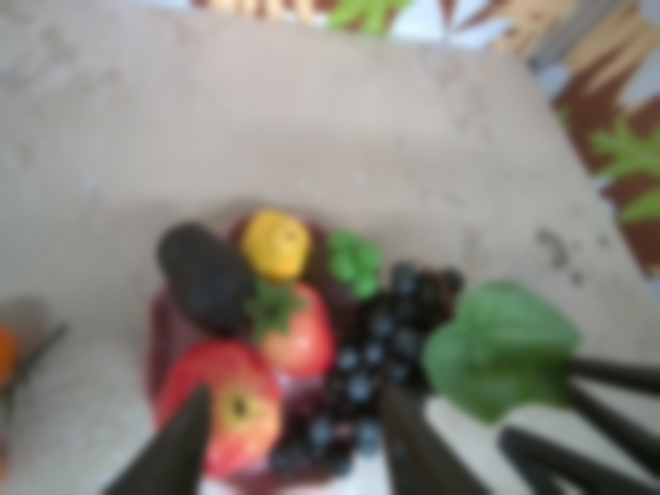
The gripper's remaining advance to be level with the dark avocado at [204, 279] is 3.4 in.
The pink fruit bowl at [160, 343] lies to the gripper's left.
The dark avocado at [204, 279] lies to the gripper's left.
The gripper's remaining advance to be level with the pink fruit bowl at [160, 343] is 3.4 in.
